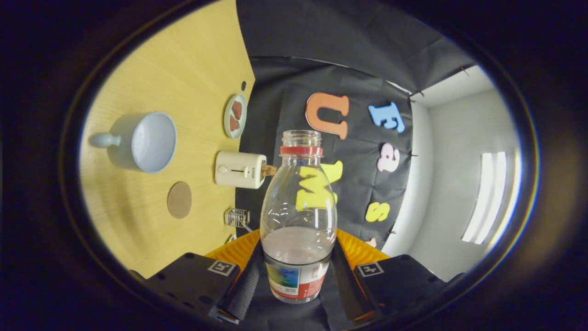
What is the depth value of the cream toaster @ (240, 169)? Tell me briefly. 19.0 in or so.
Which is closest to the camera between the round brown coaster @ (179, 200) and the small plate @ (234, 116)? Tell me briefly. The round brown coaster, I think.
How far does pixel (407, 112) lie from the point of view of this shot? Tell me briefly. Roughly 40.9 in.
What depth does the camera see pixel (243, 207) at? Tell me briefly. It's roughly 32.6 in from the lens.
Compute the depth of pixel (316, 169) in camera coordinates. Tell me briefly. That's 4.2 in.
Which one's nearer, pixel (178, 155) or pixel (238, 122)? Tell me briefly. Pretty sure it's pixel (178, 155).
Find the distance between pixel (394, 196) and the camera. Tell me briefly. The depth is 43.5 in.
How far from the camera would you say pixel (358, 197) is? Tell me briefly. Approximately 39.8 in.
